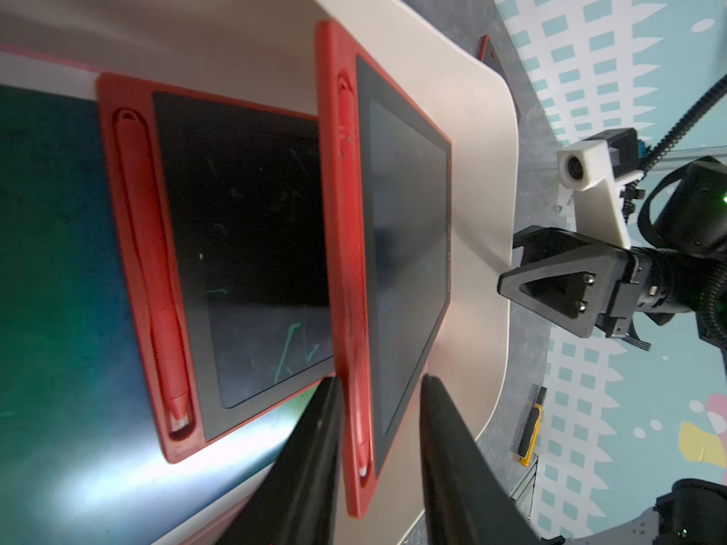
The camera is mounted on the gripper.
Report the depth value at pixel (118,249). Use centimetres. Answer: approximately 12.6 cm
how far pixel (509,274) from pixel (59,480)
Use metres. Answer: approximately 0.273 m
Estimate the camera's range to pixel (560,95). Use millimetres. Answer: approximately 539 mm
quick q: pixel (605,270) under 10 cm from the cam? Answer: no
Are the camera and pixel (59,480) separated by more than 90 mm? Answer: yes
